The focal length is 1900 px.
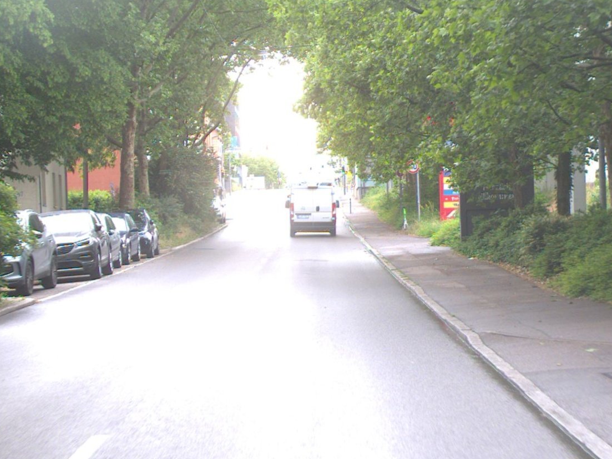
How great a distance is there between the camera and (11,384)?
687 inches

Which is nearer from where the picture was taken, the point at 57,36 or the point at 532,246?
the point at 532,246

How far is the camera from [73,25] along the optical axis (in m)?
62.1

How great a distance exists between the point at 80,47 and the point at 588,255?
1231 inches

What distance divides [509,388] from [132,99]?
45.5 metres

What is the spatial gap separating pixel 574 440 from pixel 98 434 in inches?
128

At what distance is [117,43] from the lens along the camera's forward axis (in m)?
64.0

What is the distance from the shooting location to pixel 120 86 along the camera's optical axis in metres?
61.1

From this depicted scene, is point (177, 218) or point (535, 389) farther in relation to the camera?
point (177, 218)

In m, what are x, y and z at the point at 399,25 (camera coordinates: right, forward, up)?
(1.93, 39.22, 4.17)

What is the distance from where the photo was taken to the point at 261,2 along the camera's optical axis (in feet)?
243

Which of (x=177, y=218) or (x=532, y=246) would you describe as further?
(x=177, y=218)

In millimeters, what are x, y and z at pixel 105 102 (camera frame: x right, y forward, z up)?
(-6414, 61035, 4045)

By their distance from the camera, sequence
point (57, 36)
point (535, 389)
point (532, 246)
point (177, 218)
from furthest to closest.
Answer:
point (177, 218)
point (57, 36)
point (532, 246)
point (535, 389)

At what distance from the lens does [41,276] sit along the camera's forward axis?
36.5m

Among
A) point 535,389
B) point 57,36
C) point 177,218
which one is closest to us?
point 535,389

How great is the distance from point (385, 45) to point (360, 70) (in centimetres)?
84

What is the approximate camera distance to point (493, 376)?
17.8 meters

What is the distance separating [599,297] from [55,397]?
13.4 meters

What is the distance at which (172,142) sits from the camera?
7461 centimetres

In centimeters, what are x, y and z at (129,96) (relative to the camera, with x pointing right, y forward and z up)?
(-566, 6125, 424)

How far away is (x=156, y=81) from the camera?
221 ft

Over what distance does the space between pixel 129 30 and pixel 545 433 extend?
50729 millimetres
